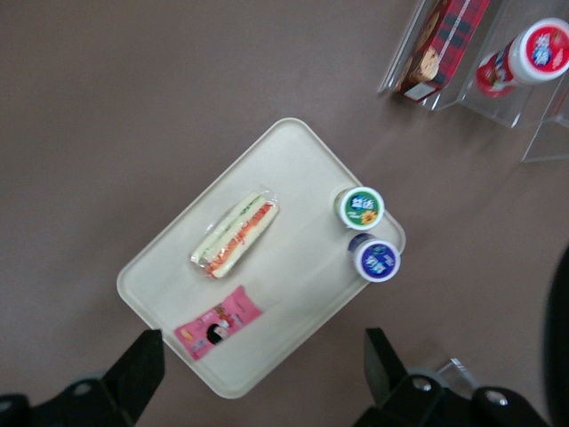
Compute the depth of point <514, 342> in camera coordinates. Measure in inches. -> 20.6 in
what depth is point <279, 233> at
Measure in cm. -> 51.2 cm
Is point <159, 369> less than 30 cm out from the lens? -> yes
